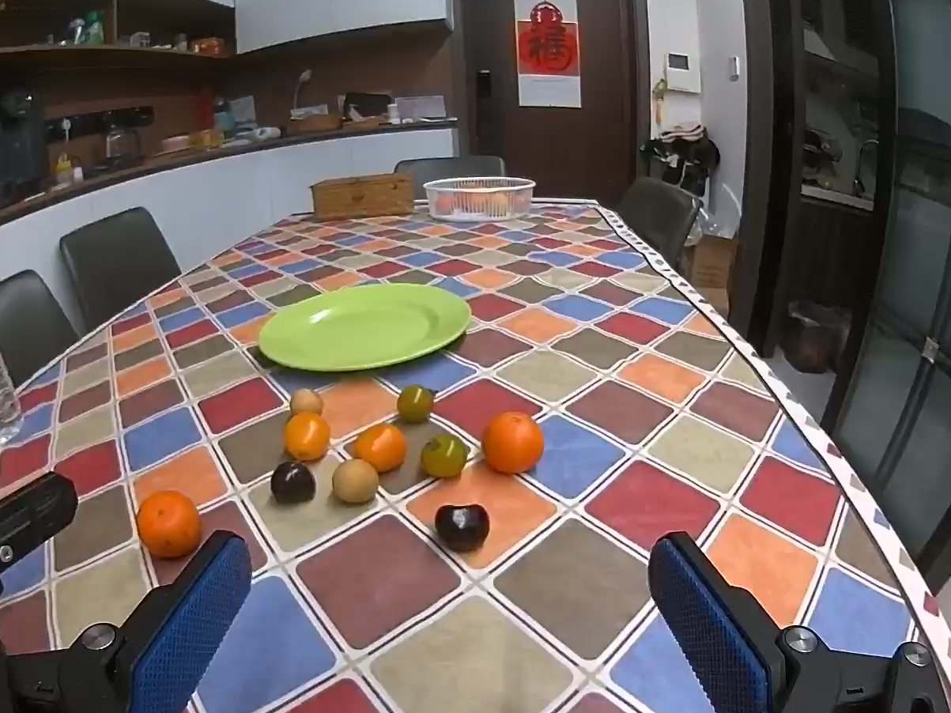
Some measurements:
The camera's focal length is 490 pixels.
Which is nearer to us in this shot, the dark plum or the empty green plate? the dark plum
I need the width of the dark plum. I need it in centimetres. 2.8 centimetres
